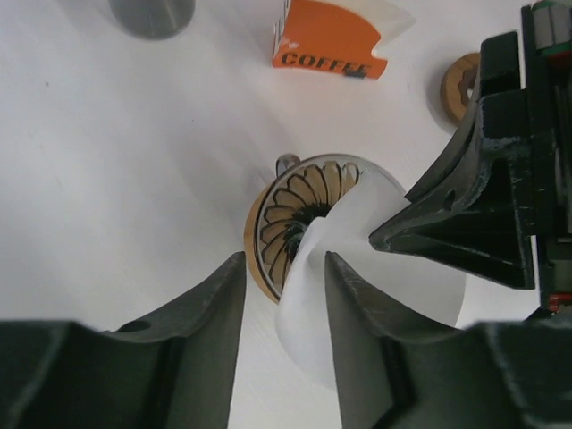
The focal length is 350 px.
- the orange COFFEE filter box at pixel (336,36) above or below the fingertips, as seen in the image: above
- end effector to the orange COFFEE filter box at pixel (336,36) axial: 0.257 m
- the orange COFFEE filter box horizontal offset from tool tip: 0.047 m right
